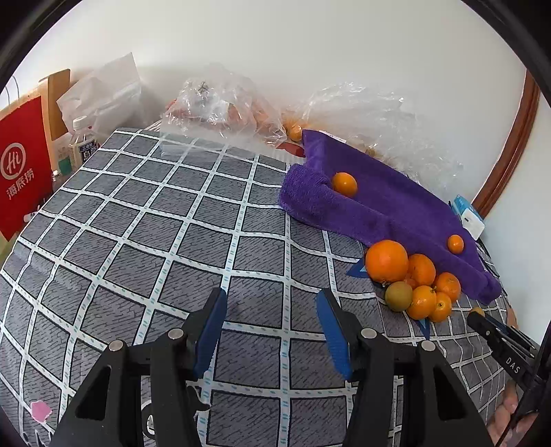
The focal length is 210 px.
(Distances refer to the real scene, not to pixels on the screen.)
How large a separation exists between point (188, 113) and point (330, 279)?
0.28 meters

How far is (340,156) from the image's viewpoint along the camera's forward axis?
1.065ft

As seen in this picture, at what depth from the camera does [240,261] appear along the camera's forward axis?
0.15 metres

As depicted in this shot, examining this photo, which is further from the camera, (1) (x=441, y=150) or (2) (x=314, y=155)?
(1) (x=441, y=150)

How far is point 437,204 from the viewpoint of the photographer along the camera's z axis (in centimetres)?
34.1

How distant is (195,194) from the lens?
18.9 centimetres

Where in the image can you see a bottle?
(83, 141)

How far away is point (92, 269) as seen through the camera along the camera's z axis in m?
0.10

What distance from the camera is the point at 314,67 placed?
0.34 metres

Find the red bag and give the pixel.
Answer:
(21, 172)

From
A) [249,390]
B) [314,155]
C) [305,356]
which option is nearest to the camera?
[249,390]

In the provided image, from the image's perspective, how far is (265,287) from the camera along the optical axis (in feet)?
0.47

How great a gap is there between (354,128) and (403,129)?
0.13 metres

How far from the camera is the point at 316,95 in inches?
13.84

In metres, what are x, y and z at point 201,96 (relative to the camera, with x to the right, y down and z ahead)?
(-0.108, -0.217, 0.256)

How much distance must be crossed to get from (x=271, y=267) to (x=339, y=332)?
8.3 centimetres

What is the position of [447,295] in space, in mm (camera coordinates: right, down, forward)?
(195, 63, 169)

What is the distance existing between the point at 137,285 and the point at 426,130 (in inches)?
25.37

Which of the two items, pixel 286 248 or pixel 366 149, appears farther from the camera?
pixel 366 149
